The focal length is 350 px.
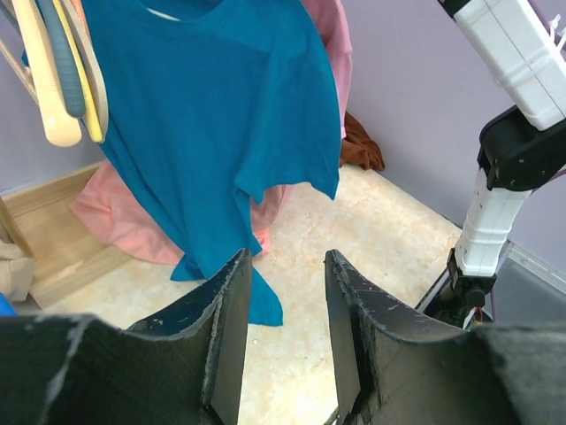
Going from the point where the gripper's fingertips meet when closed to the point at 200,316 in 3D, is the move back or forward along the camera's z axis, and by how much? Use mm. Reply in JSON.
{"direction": "back", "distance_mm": 71}

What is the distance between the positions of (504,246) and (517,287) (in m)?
0.118

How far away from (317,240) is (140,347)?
2.422 feet

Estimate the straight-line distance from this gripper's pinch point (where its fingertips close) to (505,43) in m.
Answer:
0.347

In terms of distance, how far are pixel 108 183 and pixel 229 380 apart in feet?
2.416

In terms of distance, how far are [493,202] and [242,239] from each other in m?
0.386

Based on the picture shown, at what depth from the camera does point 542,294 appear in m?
0.791

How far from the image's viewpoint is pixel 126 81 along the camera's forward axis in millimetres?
470

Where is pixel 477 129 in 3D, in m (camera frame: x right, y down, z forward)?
(0.445, -0.195, 0.804)

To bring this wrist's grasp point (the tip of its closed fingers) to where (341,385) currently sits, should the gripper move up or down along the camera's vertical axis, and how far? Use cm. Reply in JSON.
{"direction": "down", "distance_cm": 3.2}

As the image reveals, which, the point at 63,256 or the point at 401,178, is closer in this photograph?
the point at 63,256

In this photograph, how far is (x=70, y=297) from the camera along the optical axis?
58.9 cm

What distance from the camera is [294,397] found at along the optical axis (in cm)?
54.3

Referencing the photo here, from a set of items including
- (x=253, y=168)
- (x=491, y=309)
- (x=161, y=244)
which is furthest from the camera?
(x=491, y=309)

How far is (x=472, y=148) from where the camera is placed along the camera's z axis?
835 millimetres

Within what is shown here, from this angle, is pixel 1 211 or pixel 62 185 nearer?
pixel 1 211

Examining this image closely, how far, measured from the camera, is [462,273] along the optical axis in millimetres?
587

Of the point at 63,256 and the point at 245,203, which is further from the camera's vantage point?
the point at 63,256

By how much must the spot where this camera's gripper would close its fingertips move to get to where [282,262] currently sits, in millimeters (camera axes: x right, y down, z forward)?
(-11, 83, 569)

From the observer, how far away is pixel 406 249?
806 mm

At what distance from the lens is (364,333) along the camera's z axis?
0.234ft

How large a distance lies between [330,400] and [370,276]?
0.269 meters

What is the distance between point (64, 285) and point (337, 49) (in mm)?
587

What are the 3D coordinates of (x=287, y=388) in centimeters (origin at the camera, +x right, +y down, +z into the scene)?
(0.0, 28.1, 55.1)

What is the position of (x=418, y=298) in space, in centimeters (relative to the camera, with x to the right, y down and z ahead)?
(27.3, 17.8, 71.6)

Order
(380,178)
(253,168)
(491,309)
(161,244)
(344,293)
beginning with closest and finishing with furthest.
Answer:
(344,293) → (253,168) → (161,244) → (491,309) → (380,178)

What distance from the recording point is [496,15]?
12.93 inches
